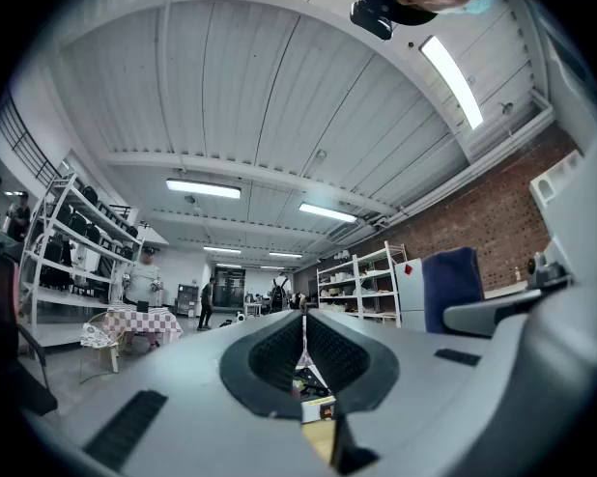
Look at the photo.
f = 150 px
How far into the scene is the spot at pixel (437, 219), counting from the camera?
2.26m.

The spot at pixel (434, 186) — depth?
2.28m.

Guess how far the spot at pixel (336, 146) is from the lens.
1.76m.

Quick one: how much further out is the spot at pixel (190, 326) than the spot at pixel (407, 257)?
0.59m.

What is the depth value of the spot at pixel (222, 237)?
4.51m.

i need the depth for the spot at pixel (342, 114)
1.33m.

